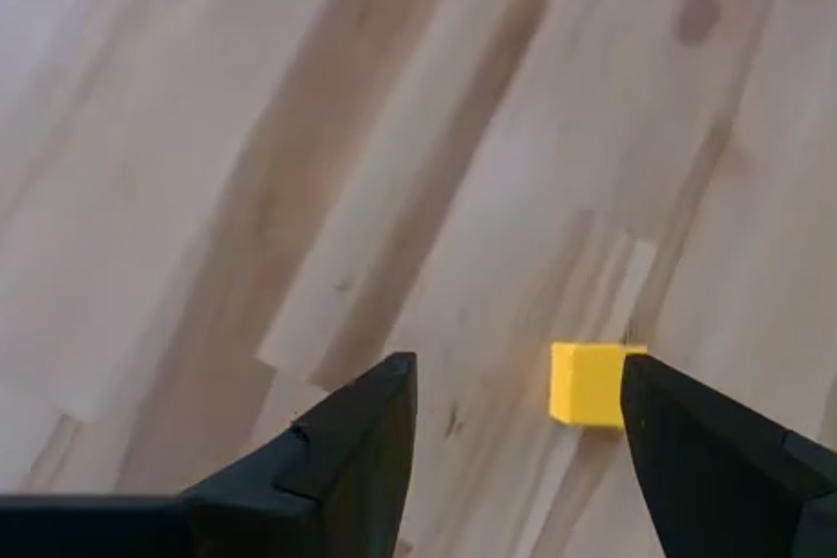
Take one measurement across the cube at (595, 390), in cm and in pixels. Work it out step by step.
True span ≈ 3.2 cm
Endpoints: (592, 427), (599, 343)
Apparent span = √((599 − 592)² + (427 − 343)²) = 84 px
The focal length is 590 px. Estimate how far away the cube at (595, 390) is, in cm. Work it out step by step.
Depth = focal length × true span ÷ apparent span = 590 × 3.2 ÷ 84 = 22.5 cm
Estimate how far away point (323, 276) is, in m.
0.240
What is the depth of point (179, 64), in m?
0.244
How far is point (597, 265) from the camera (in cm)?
25.5
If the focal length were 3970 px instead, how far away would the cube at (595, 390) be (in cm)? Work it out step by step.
Depth = focal length × true span ÷ apparent span = 3970 × 3.2 ÷ 84 = 151.2 cm
